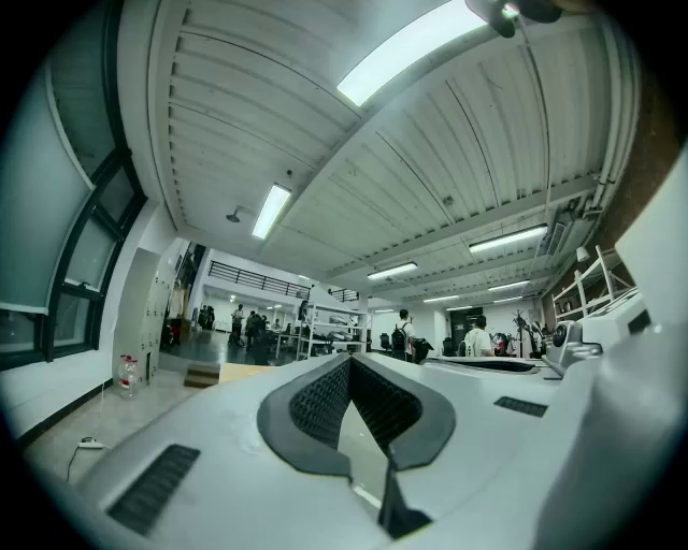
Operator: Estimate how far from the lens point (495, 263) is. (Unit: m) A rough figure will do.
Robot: around 2.9 m
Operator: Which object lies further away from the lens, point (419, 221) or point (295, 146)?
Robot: point (419, 221)
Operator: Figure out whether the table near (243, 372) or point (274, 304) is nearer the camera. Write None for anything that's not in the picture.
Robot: the table near (243, 372)
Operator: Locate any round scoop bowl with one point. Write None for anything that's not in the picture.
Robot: None
